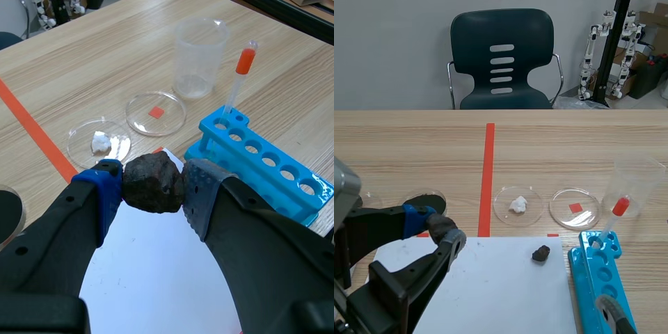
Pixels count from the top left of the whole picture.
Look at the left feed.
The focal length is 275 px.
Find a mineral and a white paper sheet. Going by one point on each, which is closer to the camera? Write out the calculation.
Mineral: pixel (153, 179), depth ≈ 12.9 cm
White paper sheet: pixel (160, 279), depth ≈ 28.8 cm
Compare the depths: 12.9 < 28.8
Closer to the camera: mineral
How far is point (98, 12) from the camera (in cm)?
60.0
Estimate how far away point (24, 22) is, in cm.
114.6
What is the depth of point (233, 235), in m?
0.104
